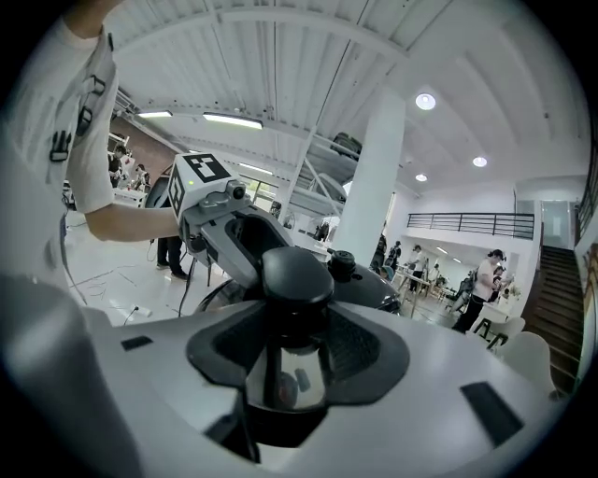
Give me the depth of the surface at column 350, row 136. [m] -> About 1.080 m from the camera.
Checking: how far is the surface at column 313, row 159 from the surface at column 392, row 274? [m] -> It's about 1.740 m.
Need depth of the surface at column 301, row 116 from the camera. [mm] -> 1956 mm or so.
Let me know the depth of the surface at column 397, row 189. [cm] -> It's about 566.0 cm away.
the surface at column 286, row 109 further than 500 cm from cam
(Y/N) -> N
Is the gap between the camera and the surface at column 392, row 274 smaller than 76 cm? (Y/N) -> N
